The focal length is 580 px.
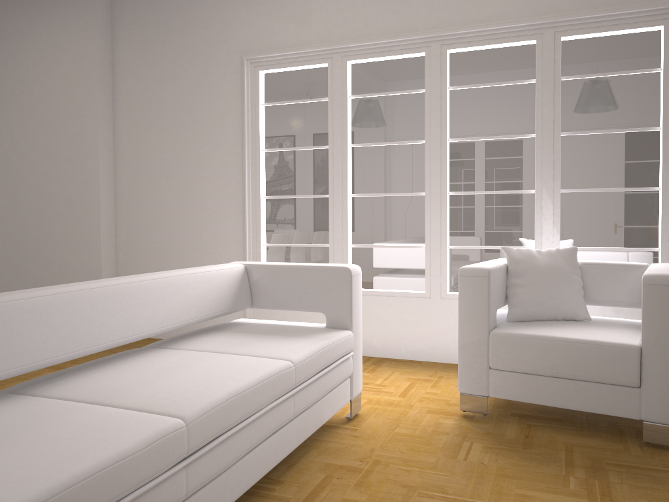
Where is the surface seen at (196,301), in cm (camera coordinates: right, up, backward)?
(-68, -31, -284)

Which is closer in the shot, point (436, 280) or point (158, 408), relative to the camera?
point (158, 408)

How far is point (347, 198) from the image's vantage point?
4.69 metres

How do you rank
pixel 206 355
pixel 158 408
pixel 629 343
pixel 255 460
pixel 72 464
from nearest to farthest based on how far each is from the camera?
pixel 72 464 → pixel 158 408 → pixel 255 460 → pixel 206 355 → pixel 629 343

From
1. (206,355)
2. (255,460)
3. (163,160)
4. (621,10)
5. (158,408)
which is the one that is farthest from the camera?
(163,160)

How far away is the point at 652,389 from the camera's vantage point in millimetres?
2752

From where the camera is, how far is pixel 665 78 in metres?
3.84

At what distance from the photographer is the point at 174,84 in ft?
17.3

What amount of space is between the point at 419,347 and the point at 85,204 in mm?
3356

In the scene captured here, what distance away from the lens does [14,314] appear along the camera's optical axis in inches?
75.6

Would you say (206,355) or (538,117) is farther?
(538,117)

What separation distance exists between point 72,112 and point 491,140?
3847 millimetres

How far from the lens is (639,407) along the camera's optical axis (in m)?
2.79

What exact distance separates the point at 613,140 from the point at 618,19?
0.81m

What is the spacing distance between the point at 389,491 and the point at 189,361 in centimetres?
97

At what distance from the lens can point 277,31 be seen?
15.9 feet

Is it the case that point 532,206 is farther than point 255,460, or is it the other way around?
point 532,206

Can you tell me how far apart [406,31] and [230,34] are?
1.56 meters

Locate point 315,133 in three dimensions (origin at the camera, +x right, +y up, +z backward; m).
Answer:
(-0.15, 0.88, -4.82)

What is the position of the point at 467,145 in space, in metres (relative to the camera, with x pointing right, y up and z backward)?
(1.00, 0.70, -4.37)

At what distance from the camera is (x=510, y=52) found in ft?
13.9

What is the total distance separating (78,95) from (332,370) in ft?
13.3

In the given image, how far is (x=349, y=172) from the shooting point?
472 centimetres
